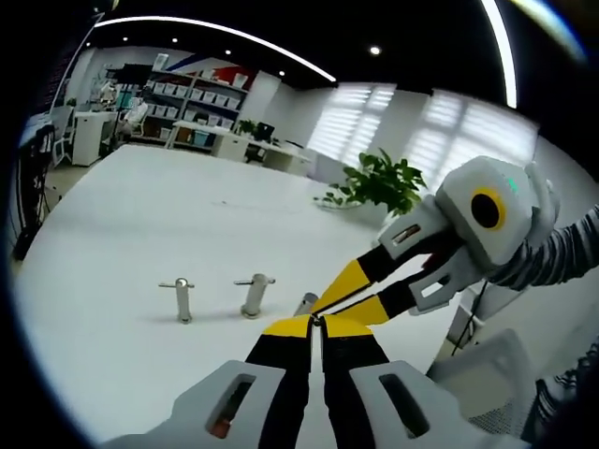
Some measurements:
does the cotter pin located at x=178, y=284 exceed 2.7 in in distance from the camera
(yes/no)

yes

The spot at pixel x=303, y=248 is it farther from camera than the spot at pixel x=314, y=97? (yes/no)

no

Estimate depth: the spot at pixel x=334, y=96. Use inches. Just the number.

149.9

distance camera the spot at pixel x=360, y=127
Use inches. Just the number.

125.3

